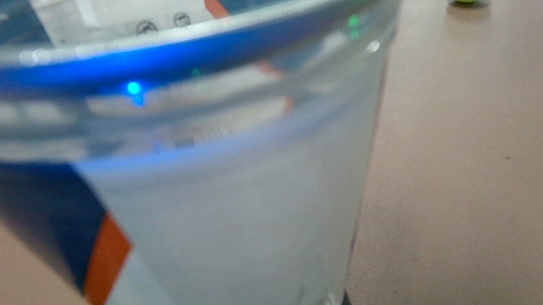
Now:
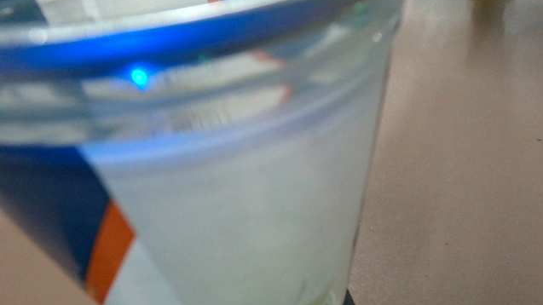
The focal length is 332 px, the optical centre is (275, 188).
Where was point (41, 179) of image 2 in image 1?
moved
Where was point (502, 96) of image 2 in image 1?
[478, 110]
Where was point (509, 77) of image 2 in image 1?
[485, 91]
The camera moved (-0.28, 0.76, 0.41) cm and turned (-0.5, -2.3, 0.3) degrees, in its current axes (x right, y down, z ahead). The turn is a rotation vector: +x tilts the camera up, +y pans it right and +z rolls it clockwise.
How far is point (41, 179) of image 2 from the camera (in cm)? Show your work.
Same point in image 1: it moved, so can't triangulate
Depth by eye ≈ 8.2 cm
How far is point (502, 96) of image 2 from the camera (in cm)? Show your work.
Same point in image 1: (478, 110)
Lens distortion: small
Corrected for the turn = (478, 110) rotated by (0.5, 2.3, -0.3) degrees = (497, 104)
Shift in y = 104 - 96 = 8 px, too small to triangulate
Depth by eye ≈ 35.8 cm
